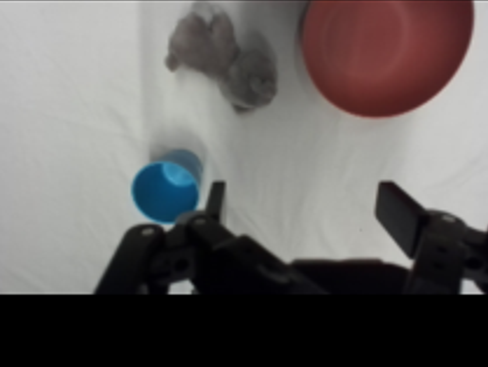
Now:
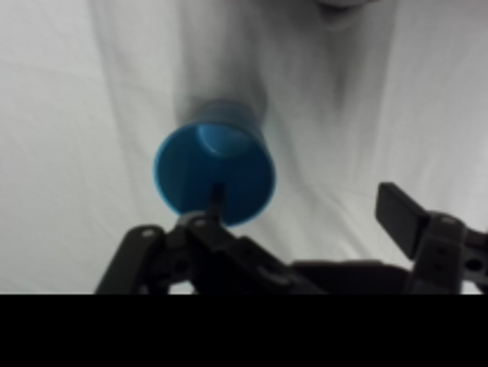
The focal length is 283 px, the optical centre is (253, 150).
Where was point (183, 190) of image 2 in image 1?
[148, 202]
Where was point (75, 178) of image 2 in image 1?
[75, 192]
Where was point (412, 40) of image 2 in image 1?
[290, 126]
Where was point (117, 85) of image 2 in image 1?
[116, 135]
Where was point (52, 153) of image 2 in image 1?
[63, 174]
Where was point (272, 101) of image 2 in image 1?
[210, 153]
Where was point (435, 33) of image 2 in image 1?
[302, 124]
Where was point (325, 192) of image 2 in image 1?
[243, 214]
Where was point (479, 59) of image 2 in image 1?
[328, 140]
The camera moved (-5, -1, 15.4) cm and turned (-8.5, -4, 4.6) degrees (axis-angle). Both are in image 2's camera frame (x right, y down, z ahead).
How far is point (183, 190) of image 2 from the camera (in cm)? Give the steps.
In image 1: (148, 202)
Lens distortion: small
Corrected for the turn = (148, 202) rotated by (8.5, 4, -4.6) degrees = (174, 166)
Disparity in y = 166 - 190 = -24 px
Pixels from centre = 166 - 150 = 16 px
Depth = (focal length * move down - pixels from centre * move ahead) / disparity = (283 * (-1) - 16 * 15.4) / (-24) = (-283 - 246.4) / (-24) = -529.4 / (-24) = 22.1 cm
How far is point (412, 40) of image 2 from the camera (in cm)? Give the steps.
In image 1: (290, 126)
Lens distortion: small
Corrected for the turn = (290, 126) rotated by (8.5, 4, -4.6) degrees = (308, 78)
Disparity in x = 308 - 412 = -104 px
Pixels from centre = 308 - 253 = 55 px
Depth = (focal length * move right - pixels from centre * move ahead) / disparity = (283 * (-5) - 55 * 15.4) / (-104) = (-1415 - 847) / (-104) = -2262 / (-104) = 21.8 cm
